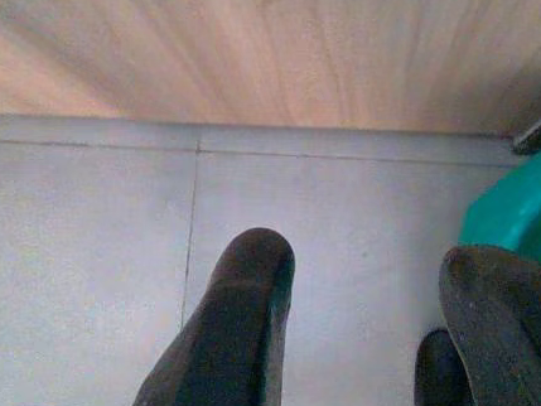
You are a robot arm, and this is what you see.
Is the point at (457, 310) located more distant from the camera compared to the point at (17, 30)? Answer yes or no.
No
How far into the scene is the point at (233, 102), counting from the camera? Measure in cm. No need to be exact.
58
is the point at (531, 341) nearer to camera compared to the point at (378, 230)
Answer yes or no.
Yes
